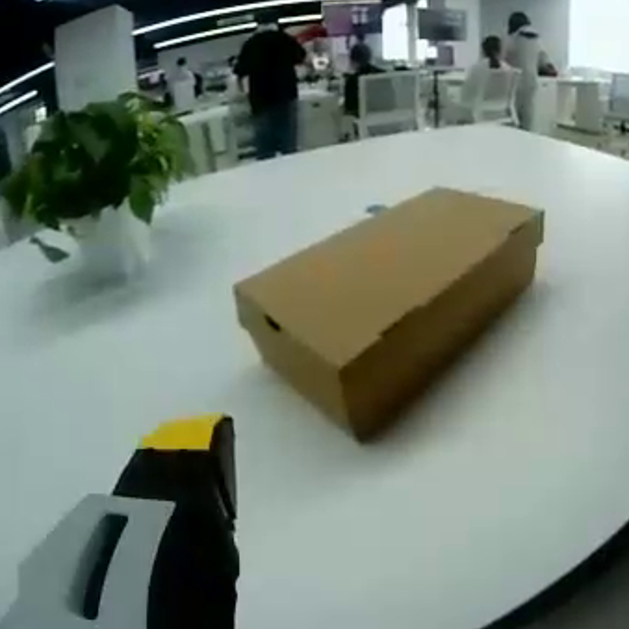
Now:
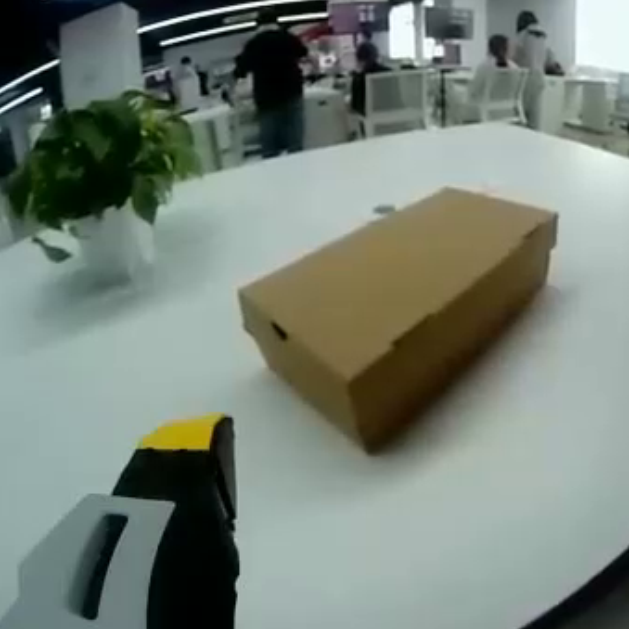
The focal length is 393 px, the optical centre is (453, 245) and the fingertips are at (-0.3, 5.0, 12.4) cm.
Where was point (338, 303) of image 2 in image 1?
[330, 296]
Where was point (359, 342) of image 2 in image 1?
[350, 333]
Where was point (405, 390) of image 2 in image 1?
[396, 380]
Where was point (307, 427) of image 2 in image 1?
[301, 420]
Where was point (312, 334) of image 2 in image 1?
[304, 326]
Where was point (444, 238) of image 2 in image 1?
[433, 234]
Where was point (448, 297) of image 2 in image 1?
[435, 291]
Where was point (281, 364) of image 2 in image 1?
[274, 357]
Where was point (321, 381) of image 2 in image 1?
[314, 371]
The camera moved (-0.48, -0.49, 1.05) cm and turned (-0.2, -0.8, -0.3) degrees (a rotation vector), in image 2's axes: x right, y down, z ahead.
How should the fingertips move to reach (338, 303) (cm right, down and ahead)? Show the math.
In image 1: (330, 296)
Lens distortion: small
Without the rotation = (330, 296) rotated by (0.2, 0.8, 0.3) degrees = (336, 294)
Parallax in y = 294 - 303 = -9 px, too small to triangulate
Depth ≈ 28.8 cm
Right of the camera ≈ -8.8 cm
Down from the camera ≈ 4.4 cm
Offset = (right, down, depth) - fingertips = (-8.8, 4.4, 28.8) - (-0.3, 5.0, 12.4) = (-8.5, -0.6, 16.4) cm
If I closed now, would that point be between the fingertips? no
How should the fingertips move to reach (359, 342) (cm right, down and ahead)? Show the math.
In image 1: (350, 333)
Lens distortion: small
Without the rotation = (350, 333) rotated by (0.2, 0.8, 0.3) degrees = (355, 331)
Parallax in y = 331 - 342 = -11 px
Pixels from centre = 331 - 245 = 86 px
Depth = (focal length · move down - pixels from centre · move ahead) / parallax = (393 · (-0.49) - 86 · 1.05) / (-11) = (-192.57 - 90.3) / (-11) = -282.87 / (-11) = 25.7 cm
Right of the camera ≈ -6.4 cm
Down from the camera ≈ 6.6 cm
Offset = (right, down, depth) - fingertips = (-6.4, 6.6, 25.7) - (-0.3, 5.0, 12.4) = (-6.1, 1.6, 13.3) cm
If I closed now, would that point be between the fingertips? no
